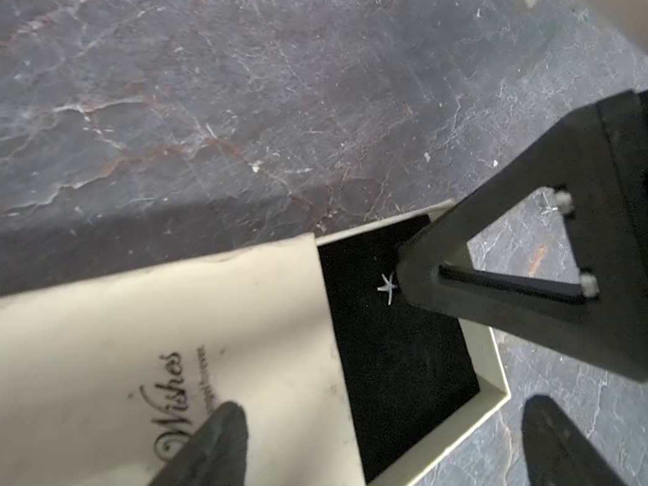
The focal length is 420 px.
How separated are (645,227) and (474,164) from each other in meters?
0.129

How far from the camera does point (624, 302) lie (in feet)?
0.327

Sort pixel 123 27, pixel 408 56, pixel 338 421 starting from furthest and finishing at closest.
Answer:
pixel 408 56 > pixel 123 27 > pixel 338 421

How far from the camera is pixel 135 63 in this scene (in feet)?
0.465

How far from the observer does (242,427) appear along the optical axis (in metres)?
0.101

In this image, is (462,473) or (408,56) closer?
(462,473)

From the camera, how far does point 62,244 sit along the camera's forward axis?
12.7 centimetres

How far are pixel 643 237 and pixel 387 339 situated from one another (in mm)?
83

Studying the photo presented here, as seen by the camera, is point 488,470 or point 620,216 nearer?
point 620,216

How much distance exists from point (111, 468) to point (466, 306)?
10.0cm

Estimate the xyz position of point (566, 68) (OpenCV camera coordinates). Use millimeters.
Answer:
(187, -125, 287)

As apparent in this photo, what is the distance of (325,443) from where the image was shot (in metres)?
0.117

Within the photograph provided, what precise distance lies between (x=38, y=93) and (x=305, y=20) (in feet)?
0.332

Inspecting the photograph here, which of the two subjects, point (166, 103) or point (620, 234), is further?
point (166, 103)

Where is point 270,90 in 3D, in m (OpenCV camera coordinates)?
(-0.020, -0.057, 0.164)

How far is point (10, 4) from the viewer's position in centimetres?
12.8

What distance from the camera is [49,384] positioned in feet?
0.302

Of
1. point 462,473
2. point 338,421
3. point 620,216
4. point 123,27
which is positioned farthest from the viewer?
point 462,473

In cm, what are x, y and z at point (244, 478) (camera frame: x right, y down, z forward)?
(-1.6, 4.7, 10.1)

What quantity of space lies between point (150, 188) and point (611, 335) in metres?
0.140

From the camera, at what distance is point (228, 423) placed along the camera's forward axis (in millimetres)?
97

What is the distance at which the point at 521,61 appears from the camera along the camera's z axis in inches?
10.09

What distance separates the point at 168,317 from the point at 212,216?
50mm
